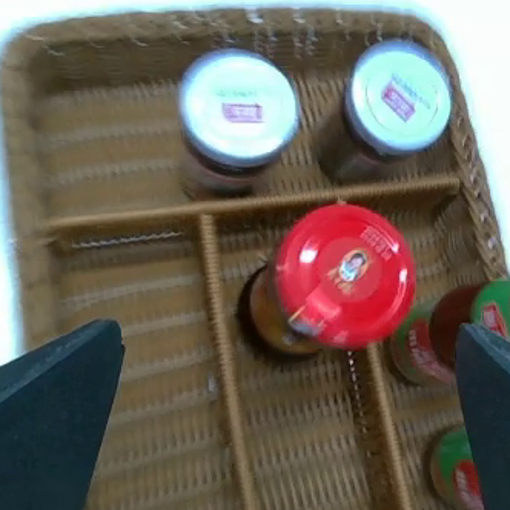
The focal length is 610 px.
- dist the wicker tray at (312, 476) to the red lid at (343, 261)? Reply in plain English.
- A straight line from the wicker tray at (312, 476) to the red lid at (343, 261) would be 0.176 metres long.
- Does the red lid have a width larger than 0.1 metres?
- no
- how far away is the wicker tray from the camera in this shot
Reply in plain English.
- From the lens, the wicker tray is about 0.385 metres away.
